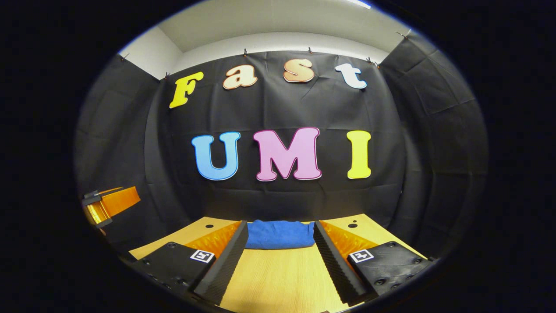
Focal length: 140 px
What's the 3D distance the surface at 301,259 to the surface at 275,171? Answer in mm. Answer in JSON.
=> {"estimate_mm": 511}
Which lies at a shorter distance from the camera: the surface at 284,254 or the surface at 275,171? Answer in JSON.
=> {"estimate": "surface at 284,254"}
Where along the depth axis is the surface at 301,259, counting from the camera? Answer in mm. Answer in JSON.
=> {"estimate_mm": 387}
Tell me the distance between the camera and the surface at 285,98. Answer in mm. Answer in JSON.
=> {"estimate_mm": 722}
Measure the surface at 345,132 to the surface at 182,119, straight line. Answer in mm. Answer in JSON.
=> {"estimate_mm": 1037}
